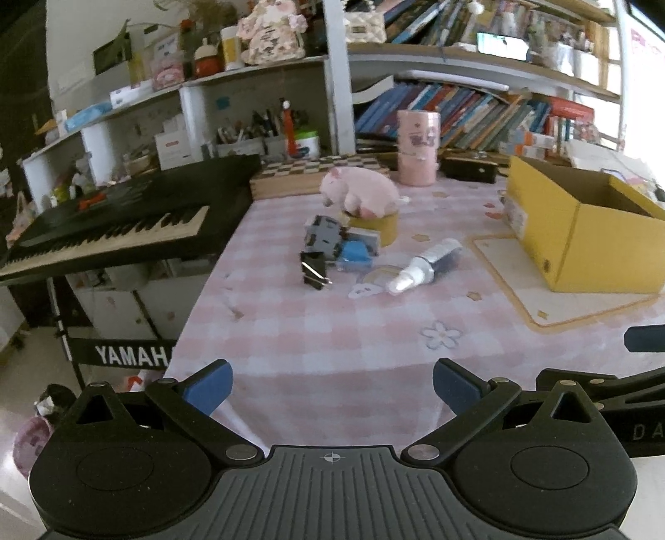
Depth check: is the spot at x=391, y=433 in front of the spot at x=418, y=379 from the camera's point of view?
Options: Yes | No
No
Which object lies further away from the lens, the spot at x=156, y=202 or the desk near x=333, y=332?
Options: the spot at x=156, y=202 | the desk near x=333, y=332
the spot at x=156, y=202
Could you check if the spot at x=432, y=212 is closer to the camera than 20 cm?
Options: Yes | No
No
